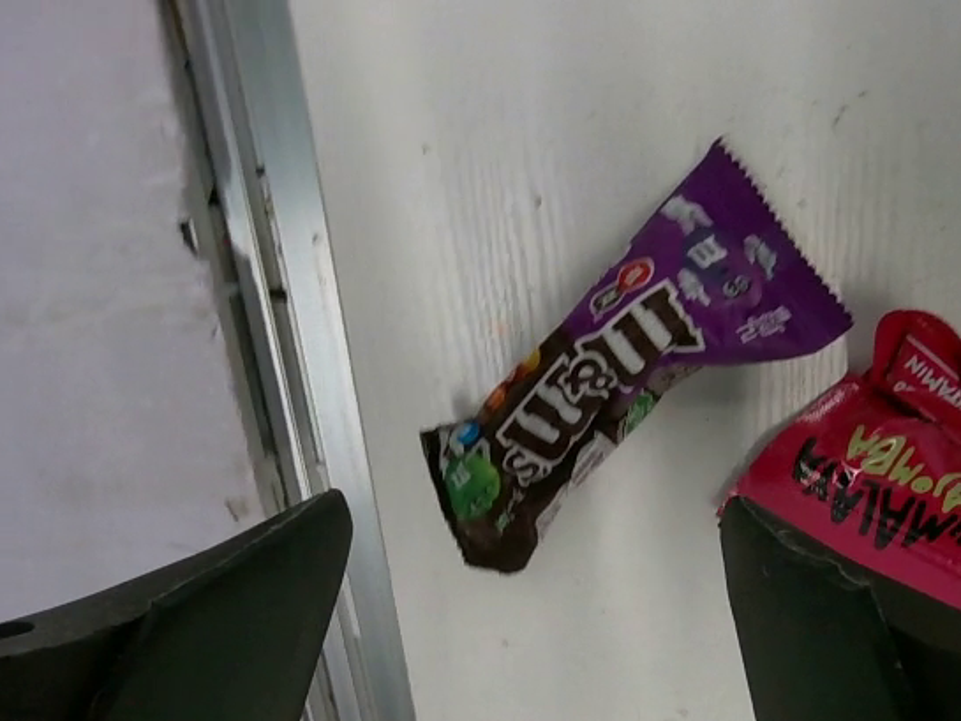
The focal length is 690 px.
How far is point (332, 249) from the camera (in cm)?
22.2
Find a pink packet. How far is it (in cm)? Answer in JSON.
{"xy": [898, 485], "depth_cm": 20.4}
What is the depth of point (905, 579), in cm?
21.5
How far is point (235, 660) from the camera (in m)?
0.098
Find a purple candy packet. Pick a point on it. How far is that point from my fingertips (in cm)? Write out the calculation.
Where the fingertips would meet: pixel (533, 510), depth ≈ 14.9 cm
Purple candy packet: pixel (614, 378), depth ≈ 18.5 cm
Ahead = object depth − fingertip depth = 18.5 − 14.9 = 3.6 cm
Right of the fingertips ≈ 2.0 cm
Down from the fingertips ≈ -3.1 cm
Total distance = √(ahead² + right² + down²) = √(3.6² + 2.0² + (-3.1)²) = 5.2 cm
